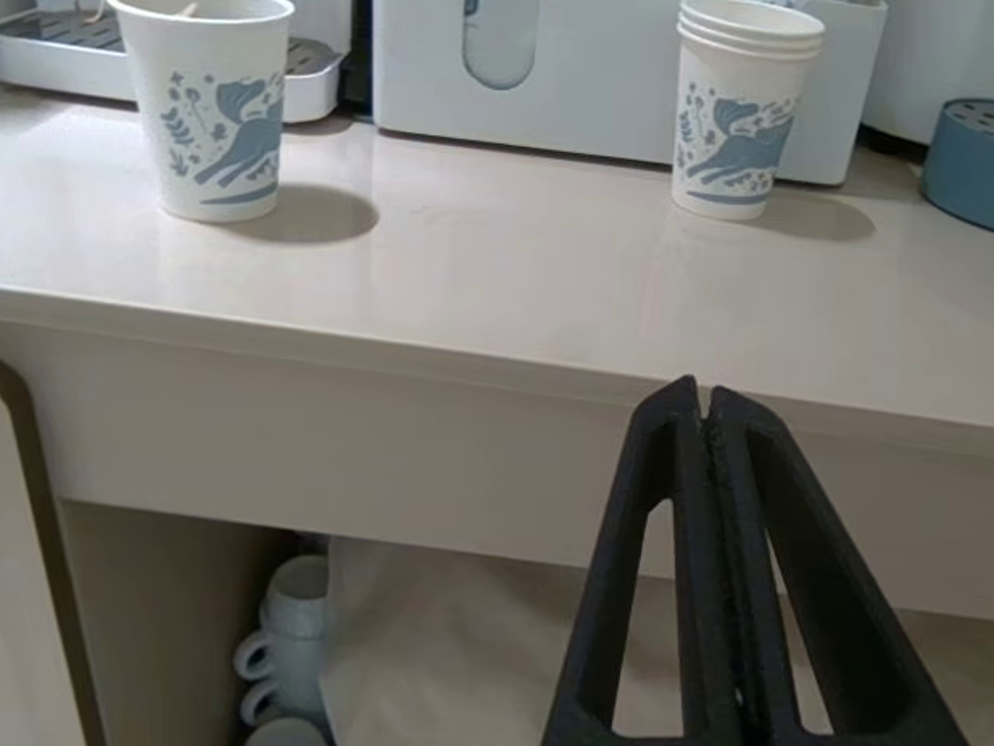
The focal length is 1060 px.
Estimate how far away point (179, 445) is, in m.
0.45
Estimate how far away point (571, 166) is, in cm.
60.5
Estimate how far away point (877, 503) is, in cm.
44.3
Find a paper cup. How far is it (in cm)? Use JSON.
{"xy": [737, 82], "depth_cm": 52.3}
